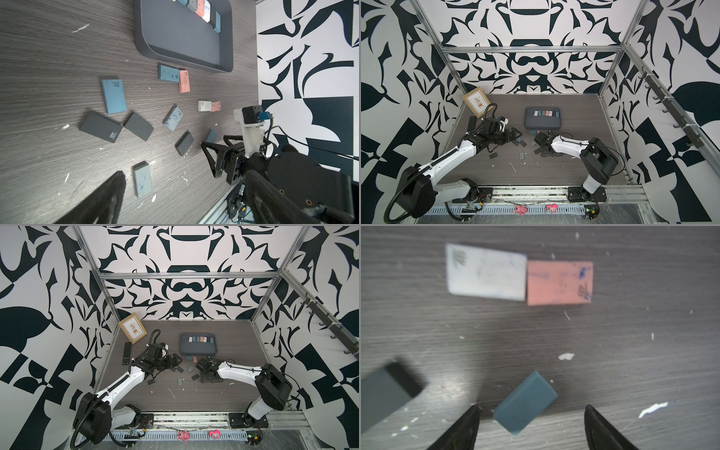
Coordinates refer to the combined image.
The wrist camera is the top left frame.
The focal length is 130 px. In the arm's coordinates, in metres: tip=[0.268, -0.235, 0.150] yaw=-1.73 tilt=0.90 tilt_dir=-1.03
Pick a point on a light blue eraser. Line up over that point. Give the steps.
Light blue eraser: pixel (114, 96)
Where the gripper would land: (122, 147)
Gap right in the picture: about -0.017 m
Gap up in the picture: about 0.070 m
Picture right, in the arm's axes = (cos(yaw), sin(yaw)) = (cos(-1.73), sin(-1.73)) = (-0.159, -0.987)
Picture up, in the arm's axes = (-sin(yaw), cos(yaw)) = (0.987, -0.159)
Move = gap right * picture right + gap up * picture up = -0.017 * (-0.159, -0.987) + 0.070 * (0.987, -0.159) = (0.072, 0.006) m
Target = tip + move = (0.268, -0.235) + (0.072, 0.006) = (0.340, -0.229) m
Length of the move = sqrt(0.072^2 + 0.006^2) = 0.072 m
Lined up before the move (within 0.02 m)? 0.072 >= 0.02, so no
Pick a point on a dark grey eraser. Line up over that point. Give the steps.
Dark grey eraser: pixel (100, 127)
Where the gripper would land: (122, 147)
Gap right in the picture: about -0.031 m
Gap up in the picture: about 0.030 m
Picture right, in the arm's axes = (cos(yaw), sin(yaw)) = (cos(-1.73), sin(-1.73)) = (-0.159, -0.987)
Picture up, in the arm's axes = (-sin(yaw), cos(yaw)) = (0.987, -0.159)
Move = gap right * picture right + gap up * picture up = -0.031 * (-0.159, -0.987) + 0.030 * (0.987, -0.159) = (0.035, 0.026) m
Target = tip + move = (0.268, -0.235) + (0.035, 0.026) = (0.303, -0.209) m
Length of the move = sqrt(0.035^2 + 0.026^2) = 0.044 m
Lined up before the move (within 0.02 m)? 0.044 >= 0.02, so no
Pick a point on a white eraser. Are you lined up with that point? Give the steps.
White eraser: pixel (204, 106)
Where the gripper would land: (122, 147)
Gap right in the picture: about 0.190 m
Gap up in the picture: about 0.067 m
Picture right, in the arm's axes = (cos(yaw), sin(yaw)) = (cos(-1.73), sin(-1.73)) = (-0.159, -0.987)
Picture up, in the arm's axes = (-sin(yaw), cos(yaw)) = (0.987, -0.159)
Move = gap right * picture right + gap up * picture up = 0.190 * (-0.159, -0.987) + 0.067 * (0.987, -0.159) = (0.036, -0.198) m
Target = tip + move = (0.268, -0.235) + (0.036, -0.198) = (0.304, -0.433) m
Length of the move = sqrt(0.036^2 + (-0.198)^2) = 0.201 m
Lined up (within 0.02 m)? 0.201 >= 0.02, so no
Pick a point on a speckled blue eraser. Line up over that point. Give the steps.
Speckled blue eraser: pixel (168, 73)
Where the gripper would land: (122, 147)
Gap right in the picture: about 0.076 m
Gap up in the picture: about 0.121 m
Picture right, in the arm's axes = (cos(yaw), sin(yaw)) = (cos(-1.73), sin(-1.73)) = (-0.159, -0.987)
Picture up, in the arm's axes = (-sin(yaw), cos(yaw)) = (0.987, -0.159)
Move = gap right * picture right + gap up * picture up = 0.076 * (-0.159, -0.987) + 0.121 * (0.987, -0.159) = (0.107, -0.094) m
Target = tip + move = (0.268, -0.235) + (0.107, -0.094) = (0.375, -0.329) m
Length of the move = sqrt(0.107^2 + (-0.094)^2) = 0.142 m
Lined up before the move (within 0.02 m)? 0.142 >= 0.02, so no
